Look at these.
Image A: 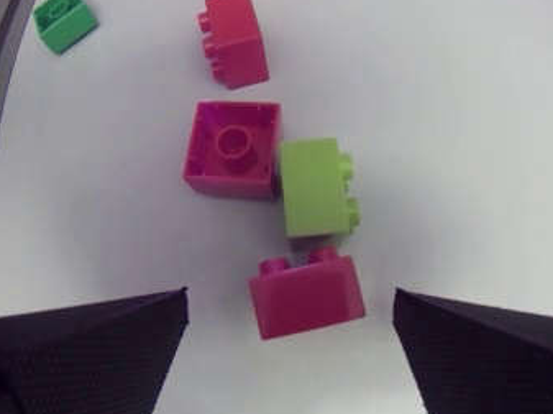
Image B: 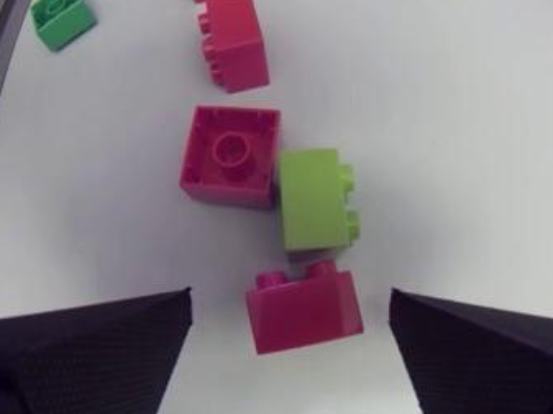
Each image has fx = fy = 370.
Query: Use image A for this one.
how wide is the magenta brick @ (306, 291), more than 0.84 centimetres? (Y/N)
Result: Y
